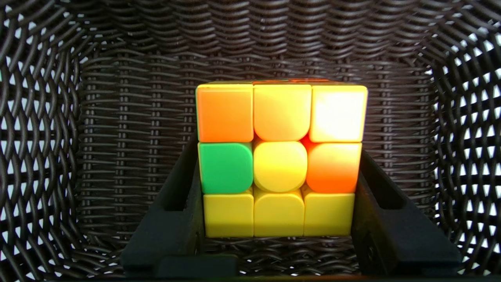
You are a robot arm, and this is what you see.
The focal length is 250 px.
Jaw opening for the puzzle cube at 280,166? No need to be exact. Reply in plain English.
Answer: I'd estimate 20 mm.
